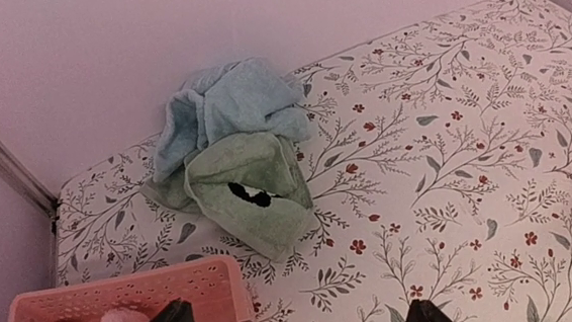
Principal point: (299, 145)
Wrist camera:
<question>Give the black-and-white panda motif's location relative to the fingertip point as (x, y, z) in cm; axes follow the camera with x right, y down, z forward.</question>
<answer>[-4.2, 0.5, 27.3]</answer>
